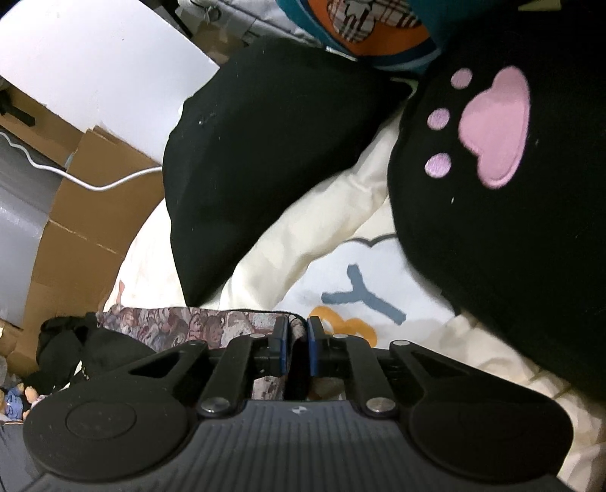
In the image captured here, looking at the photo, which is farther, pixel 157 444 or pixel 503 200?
pixel 503 200

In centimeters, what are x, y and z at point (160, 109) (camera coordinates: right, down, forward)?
(-24.2, -25.4, 39.1)

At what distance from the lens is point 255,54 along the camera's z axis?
11.80 inches

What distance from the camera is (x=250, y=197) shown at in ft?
0.742

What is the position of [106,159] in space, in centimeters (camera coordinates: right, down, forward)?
(-34.3, -17.2, 38.9)

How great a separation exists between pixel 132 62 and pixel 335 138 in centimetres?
39.5

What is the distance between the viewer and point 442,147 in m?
0.125

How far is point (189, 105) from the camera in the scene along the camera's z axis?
357mm

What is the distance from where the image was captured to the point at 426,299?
15.6cm

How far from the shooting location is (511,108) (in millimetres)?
80

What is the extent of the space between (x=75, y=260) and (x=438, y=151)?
697 millimetres

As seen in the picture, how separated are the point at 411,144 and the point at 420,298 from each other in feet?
0.308

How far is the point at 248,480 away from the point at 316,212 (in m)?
0.190

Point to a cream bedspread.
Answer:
(311, 235)

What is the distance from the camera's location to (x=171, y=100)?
392 mm

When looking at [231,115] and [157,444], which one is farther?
[231,115]

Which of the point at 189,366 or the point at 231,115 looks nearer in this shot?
the point at 189,366

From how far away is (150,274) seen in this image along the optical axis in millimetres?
383
